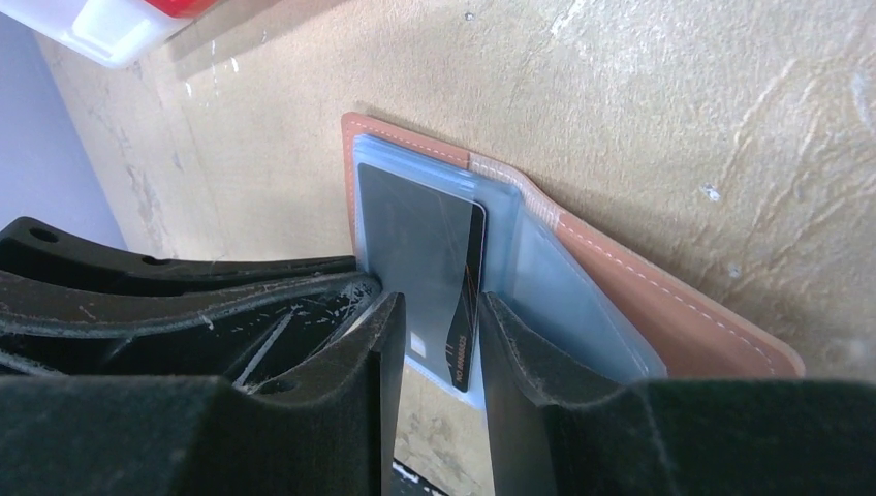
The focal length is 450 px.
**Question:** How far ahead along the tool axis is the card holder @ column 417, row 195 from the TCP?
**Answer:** The card holder @ column 417, row 195 is 31 millimeters ahead.

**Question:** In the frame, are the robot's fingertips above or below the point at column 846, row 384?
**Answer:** In the frame, the robot's fingertips are above the point at column 846, row 384.

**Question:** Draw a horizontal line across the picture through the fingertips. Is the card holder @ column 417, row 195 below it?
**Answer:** No.

